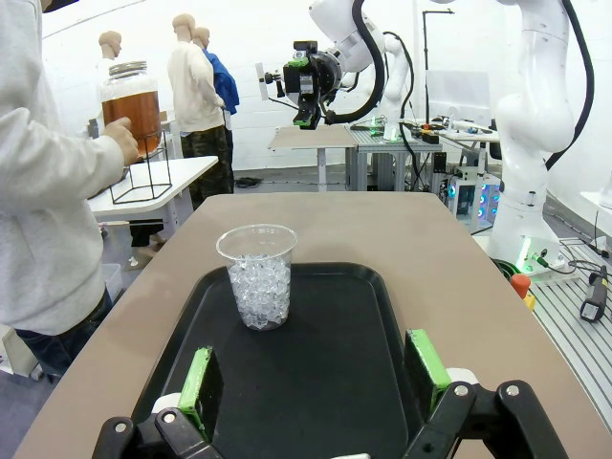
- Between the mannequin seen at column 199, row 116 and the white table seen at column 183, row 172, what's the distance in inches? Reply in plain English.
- I get 47.2 inches.
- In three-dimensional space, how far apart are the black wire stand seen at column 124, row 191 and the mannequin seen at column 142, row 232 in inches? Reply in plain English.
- Around 60.9 inches.
